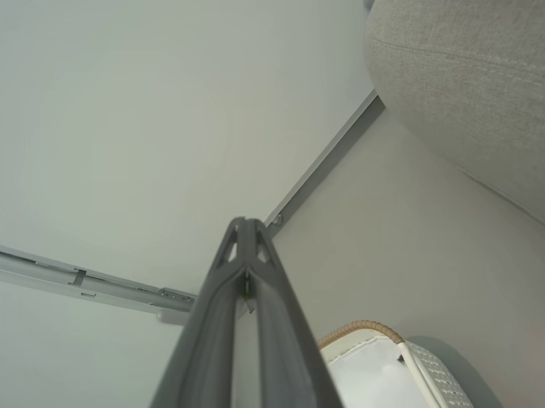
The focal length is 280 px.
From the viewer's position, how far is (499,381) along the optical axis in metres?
0.382

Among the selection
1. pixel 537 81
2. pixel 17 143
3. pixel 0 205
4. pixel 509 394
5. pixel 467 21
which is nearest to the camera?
pixel 537 81

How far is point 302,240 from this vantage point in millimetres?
788

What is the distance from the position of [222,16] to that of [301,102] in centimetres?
24.2

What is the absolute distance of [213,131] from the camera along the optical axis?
63.5cm

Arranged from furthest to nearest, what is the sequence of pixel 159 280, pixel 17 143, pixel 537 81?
pixel 159 280, pixel 17 143, pixel 537 81

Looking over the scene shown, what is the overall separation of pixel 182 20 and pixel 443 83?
0.466 meters

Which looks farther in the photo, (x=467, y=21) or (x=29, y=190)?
(x=29, y=190)

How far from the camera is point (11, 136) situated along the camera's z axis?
0.512 meters

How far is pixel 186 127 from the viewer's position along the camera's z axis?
614 mm

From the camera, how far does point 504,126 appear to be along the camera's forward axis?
0.214 metres

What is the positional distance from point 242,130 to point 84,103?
13.43 inches

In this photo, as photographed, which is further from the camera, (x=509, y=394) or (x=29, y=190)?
(x=29, y=190)

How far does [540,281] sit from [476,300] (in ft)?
0.266

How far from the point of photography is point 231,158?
27.02 inches

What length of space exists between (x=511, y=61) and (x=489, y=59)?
1.7 centimetres

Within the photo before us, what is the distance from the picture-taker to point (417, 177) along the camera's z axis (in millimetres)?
592

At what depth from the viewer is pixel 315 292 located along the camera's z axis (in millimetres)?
685

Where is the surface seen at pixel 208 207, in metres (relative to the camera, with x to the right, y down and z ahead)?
(-0.178, 0.011, 0.754)

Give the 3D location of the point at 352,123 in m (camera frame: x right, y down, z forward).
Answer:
(0.194, -0.199, 0.712)

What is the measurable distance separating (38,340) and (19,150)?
0.423 metres

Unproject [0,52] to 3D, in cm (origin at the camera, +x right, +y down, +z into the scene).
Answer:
(-49.4, -27.9, 42.9)
